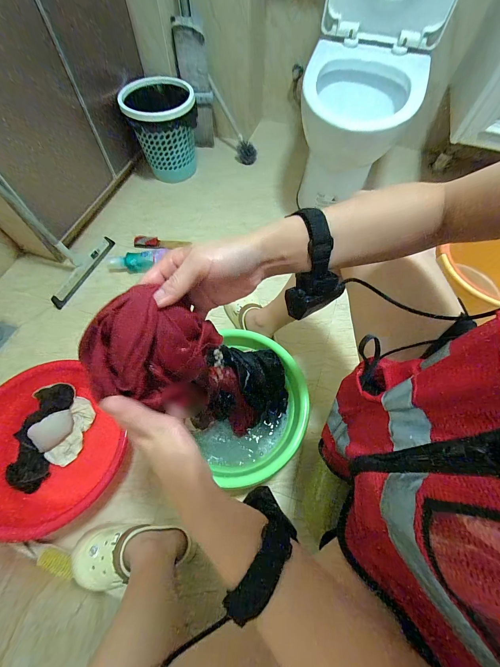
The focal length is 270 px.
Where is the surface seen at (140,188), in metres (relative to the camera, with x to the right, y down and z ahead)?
(-0.450, -0.595, 1.112)

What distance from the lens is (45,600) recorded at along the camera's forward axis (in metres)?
0.49

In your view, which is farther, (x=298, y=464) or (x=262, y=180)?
(x=262, y=180)

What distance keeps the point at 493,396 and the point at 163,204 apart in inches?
49.17

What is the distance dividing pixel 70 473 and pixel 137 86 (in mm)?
1295

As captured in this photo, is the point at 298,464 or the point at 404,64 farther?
the point at 404,64

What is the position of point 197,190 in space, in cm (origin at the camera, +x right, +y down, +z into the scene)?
(-23.6, -64.0, 121.0)

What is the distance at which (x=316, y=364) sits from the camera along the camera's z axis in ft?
2.69

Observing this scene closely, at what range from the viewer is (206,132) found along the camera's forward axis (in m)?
1.17

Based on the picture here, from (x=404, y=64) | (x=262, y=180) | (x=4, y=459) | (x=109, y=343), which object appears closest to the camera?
(x=109, y=343)

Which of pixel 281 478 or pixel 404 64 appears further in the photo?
pixel 404 64

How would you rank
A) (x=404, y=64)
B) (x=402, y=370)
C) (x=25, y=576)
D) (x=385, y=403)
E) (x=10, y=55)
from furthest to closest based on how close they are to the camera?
(x=404, y=64), (x=10, y=55), (x=25, y=576), (x=402, y=370), (x=385, y=403)

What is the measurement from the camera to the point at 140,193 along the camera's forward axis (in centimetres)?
111.8

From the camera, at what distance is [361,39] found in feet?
2.73

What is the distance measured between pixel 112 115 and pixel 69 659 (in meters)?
1.33

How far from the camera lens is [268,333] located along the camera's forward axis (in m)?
0.76

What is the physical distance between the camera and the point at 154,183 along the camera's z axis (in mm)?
1131

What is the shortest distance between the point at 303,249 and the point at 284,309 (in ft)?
1.55

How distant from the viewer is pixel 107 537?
1.863ft

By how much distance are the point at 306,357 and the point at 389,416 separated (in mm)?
516

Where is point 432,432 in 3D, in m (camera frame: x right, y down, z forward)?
(0.170, 0.092, 0.252)

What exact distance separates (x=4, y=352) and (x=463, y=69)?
1776 mm

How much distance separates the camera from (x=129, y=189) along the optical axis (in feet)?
3.60
